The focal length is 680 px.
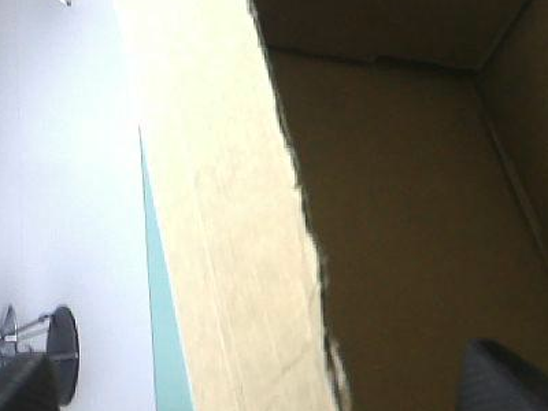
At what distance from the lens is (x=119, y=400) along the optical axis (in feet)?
10.013

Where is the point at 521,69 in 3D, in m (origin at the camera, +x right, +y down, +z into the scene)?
(0.112, -0.062, 0.316)

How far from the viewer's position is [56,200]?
12.667 ft

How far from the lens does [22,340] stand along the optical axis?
4217mm

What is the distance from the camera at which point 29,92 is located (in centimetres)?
433.5

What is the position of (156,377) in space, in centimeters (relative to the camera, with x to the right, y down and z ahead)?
(-11.1, 16.3, 63.6)

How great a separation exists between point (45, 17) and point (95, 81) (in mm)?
952

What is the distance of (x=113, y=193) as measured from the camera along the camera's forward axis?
321.7cm

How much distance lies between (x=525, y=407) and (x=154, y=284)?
581 mm

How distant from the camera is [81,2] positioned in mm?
3636

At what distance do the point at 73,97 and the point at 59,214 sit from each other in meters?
0.661

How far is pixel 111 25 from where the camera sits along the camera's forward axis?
329.8 centimetres

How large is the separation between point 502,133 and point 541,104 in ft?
0.078

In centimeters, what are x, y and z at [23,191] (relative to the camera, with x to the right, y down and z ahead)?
(-162.9, -9.4, 438.2)

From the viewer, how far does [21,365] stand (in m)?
0.106

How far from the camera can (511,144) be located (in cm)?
31.8
